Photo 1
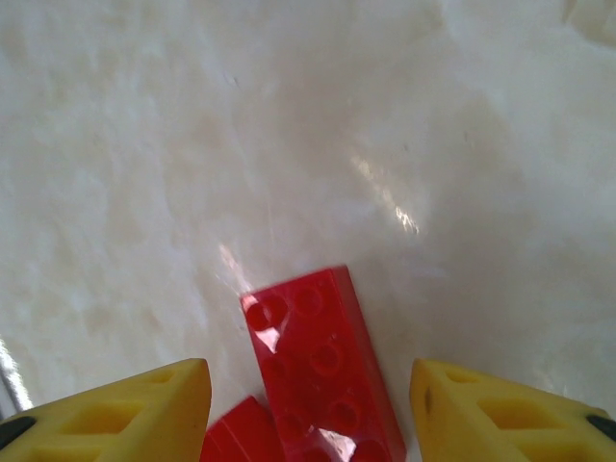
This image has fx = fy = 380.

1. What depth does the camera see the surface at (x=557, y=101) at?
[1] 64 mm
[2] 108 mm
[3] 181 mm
[2] 108 mm
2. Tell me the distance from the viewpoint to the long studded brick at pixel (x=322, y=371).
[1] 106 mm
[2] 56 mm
[1] 106 mm
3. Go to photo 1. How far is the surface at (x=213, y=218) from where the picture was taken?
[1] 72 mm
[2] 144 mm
[2] 144 mm
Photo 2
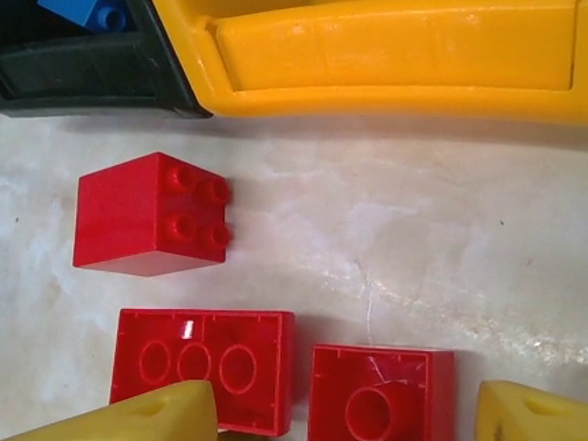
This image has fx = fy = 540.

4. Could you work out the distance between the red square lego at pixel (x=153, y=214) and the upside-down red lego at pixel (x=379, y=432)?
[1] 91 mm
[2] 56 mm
[1] 91 mm
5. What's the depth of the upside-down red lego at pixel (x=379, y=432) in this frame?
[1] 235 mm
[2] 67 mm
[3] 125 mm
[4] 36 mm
[3] 125 mm
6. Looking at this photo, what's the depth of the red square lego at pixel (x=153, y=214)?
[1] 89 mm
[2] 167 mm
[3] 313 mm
[2] 167 mm
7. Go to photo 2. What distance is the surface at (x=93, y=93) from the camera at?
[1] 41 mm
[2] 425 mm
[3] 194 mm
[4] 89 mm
[3] 194 mm
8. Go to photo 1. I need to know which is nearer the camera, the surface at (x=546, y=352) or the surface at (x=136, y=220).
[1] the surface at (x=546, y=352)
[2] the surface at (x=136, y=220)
[1] the surface at (x=546, y=352)
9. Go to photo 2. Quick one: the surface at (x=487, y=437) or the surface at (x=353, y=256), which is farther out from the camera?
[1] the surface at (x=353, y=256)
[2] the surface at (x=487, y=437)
[1] the surface at (x=353, y=256)
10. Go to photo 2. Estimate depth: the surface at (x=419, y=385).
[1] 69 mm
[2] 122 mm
[2] 122 mm
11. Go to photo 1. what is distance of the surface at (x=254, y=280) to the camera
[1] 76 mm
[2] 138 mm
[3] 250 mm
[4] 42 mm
[2] 138 mm
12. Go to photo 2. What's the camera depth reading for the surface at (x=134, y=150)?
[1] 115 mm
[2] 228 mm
[2] 228 mm
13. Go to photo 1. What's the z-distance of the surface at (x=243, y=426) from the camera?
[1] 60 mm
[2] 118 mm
[2] 118 mm
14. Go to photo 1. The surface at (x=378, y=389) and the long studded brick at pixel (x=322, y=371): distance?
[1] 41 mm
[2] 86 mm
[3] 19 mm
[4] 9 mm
[3] 19 mm
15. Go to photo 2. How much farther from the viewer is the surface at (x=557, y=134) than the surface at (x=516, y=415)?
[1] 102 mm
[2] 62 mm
[2] 62 mm
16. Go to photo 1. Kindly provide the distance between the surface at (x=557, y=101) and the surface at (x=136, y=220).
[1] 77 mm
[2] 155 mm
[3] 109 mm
[2] 155 mm
